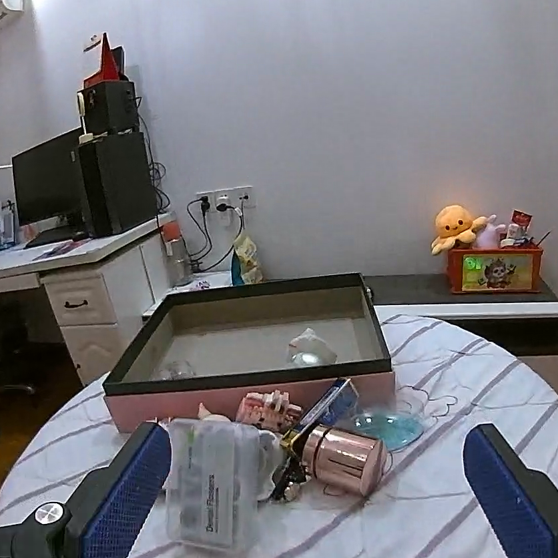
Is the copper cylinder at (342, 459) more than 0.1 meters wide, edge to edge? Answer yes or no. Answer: No.
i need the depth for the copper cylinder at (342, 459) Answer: It's 282 millimeters away.
